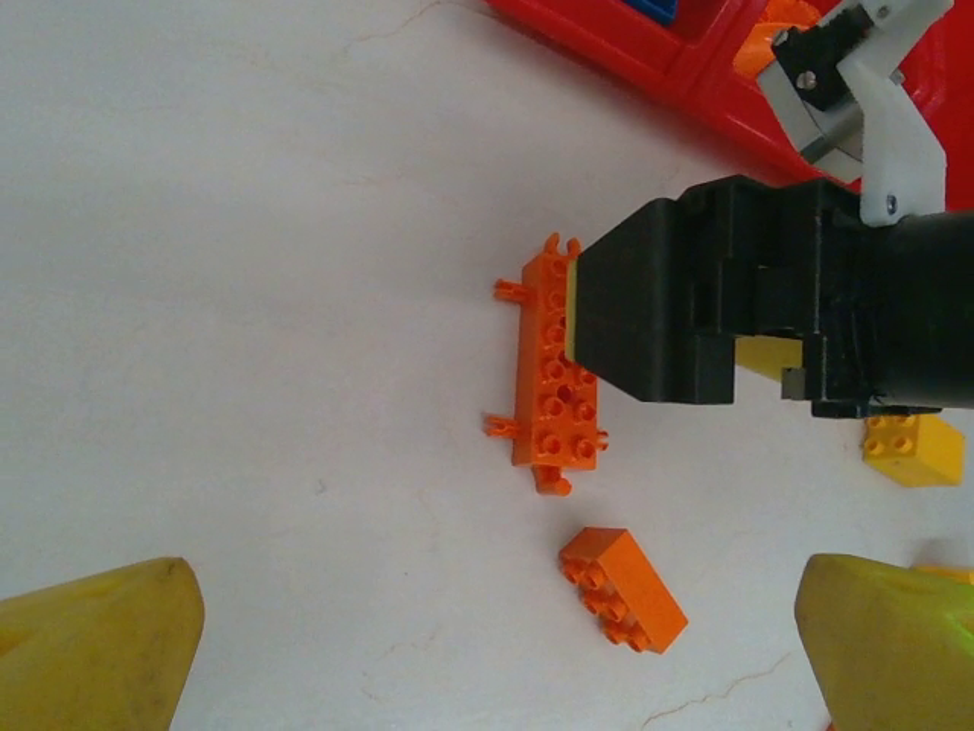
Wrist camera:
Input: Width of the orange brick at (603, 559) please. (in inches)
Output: 1.3 in
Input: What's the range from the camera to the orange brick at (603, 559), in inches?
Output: 9.3 in
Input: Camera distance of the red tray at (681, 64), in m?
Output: 0.304 m
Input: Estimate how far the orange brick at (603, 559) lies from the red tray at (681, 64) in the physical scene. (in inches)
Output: 9.7 in
